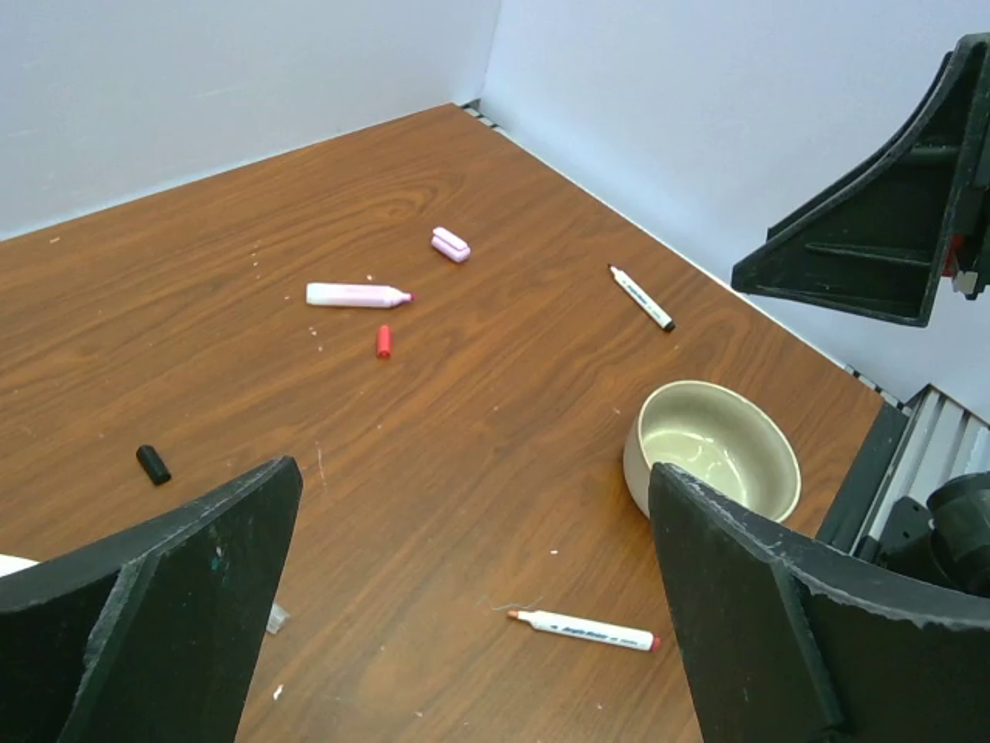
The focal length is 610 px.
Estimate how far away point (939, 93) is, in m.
0.204
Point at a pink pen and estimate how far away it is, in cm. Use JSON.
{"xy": [325, 294], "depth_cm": 57.2}
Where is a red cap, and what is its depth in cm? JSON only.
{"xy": [382, 332], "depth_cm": 56.2}
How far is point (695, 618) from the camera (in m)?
0.115
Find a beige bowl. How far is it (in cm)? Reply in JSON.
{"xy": [699, 426], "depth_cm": 56.2}
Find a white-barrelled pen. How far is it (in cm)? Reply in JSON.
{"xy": [542, 619], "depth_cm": 42.9}
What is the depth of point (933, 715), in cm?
5.6
